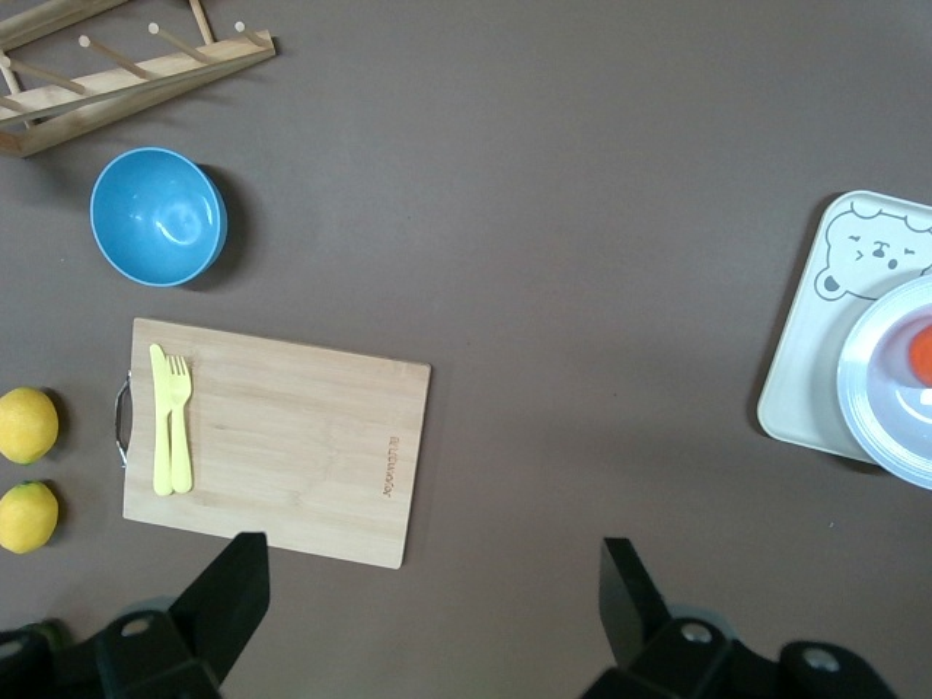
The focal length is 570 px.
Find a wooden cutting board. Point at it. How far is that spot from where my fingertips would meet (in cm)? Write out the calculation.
Where the fingertips would meet: pixel (435, 569), depth: about 16.4 cm
Wooden cutting board: pixel (293, 439), depth: about 62.5 cm
Forward = object depth - fingertip depth = 62.5 - 16.4 = 46.1 cm
Right of the fingertips: about -18.6 cm
Down from the fingertips: about 3.0 cm
Straight-line distance = sqrt(forward^2 + right^2 + down^2) = sqrt(46.1^2 + (-18.6)^2 + 3.0^2) = 49.8 cm
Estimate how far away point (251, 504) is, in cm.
63.9
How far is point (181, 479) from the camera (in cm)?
63.3
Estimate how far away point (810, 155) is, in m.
0.562
